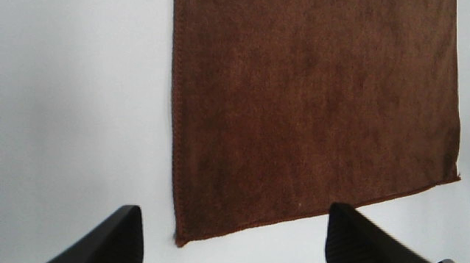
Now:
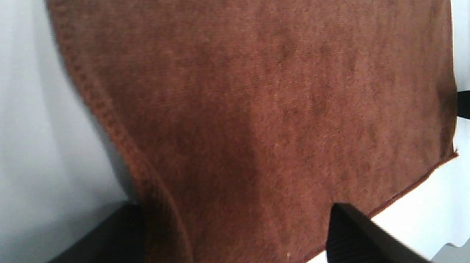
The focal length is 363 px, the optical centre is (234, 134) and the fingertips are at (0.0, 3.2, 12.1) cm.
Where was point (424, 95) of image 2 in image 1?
[428, 121]
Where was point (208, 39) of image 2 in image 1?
[258, 46]
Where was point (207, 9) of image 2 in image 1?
[259, 29]
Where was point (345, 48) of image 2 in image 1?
[356, 70]
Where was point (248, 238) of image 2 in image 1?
[272, 181]
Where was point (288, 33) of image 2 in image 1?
[312, 52]
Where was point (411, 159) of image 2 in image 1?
[412, 169]
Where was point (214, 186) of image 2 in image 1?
[253, 138]
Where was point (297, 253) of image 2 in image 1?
[306, 206]
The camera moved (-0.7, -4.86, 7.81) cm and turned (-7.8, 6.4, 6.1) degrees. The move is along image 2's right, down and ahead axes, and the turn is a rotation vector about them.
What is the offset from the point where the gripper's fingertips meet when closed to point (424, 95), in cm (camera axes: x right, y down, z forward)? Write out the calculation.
Same point in image 1: (428, 121)
Lens distortion: small
With the camera's turn undone = (428, 121) rotated by (7.8, -6.4, -6.1) degrees = (377, 55)
Shift in x = 377 - 424 = -47 px
Pixels from centre = 377 - 234 = 143 px
Depth = (focal length * move right - pixels from centre * move ahead) / shift = (363 * (-0.7) - 143 * 7.81) / (-47) = (-254.1 - 1116.83) / (-47) = -1370.93 / (-47) = 29.2 cm
Right of the camera = (x - centre x) * depth / focal length = (424 - 234) * 29.2 / 363 = 15.3 cm
Down from the camera = (y - centre y) * depth / focal length = (95 - 134) * 29.2 / 363 = -3.1 cm
From the fingertips = (right, down, depth) - fingertips = (15.3, -3.1, 29.2) - (0.0, 3.2, 12.1) = (15.3, -6.3, 17.1) cm
Between the fingers? no
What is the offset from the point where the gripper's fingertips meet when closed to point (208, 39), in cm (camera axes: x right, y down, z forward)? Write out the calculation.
Same point in image 1: (258, 46)
Lens distortion: small
With the camera's turn undone = (258, 46) rotated by (7.8, -6.4, -6.1) degrees = (205, -8)
Shift in y = -8 - 39 = -47 px
Pixels from centre = -8 - 134 = -142 px
Depth = (focal length * move down - pixels from centre * move ahead) / shift = (363 * (-4.86) - (-142) * 7.81) / (-47) = (-1764.18 - (-1109.02)) / (-47) = -655.16 / (-47) = 13.9 cm
Right of the camera = (x - centre x) * depth / focal length = (208 - 234) * 13.9 / 363 = -1.0 cm
Down from the camera = (y - centre y) * depth / focal length = (39 - 134) * 13.9 / 363 = -3.6 cm
From the fingertips = (right, down, depth) - fingertips = (-1.0, -3.6, 13.9) - (0.0, 3.2, 12.1) = (-1.0, -6.8, 1.8) cm
Between the fingers? no
